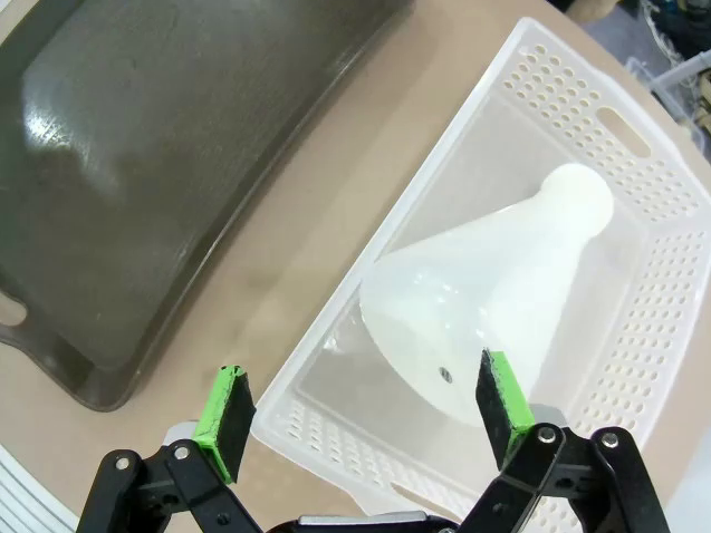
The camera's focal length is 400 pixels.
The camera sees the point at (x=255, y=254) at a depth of 24.0 cm.
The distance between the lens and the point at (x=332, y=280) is 24.6 cm.
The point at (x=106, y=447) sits 21.2 cm from the camera.
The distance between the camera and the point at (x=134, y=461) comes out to 8.1 cm.
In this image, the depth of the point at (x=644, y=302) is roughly 25.8 cm.
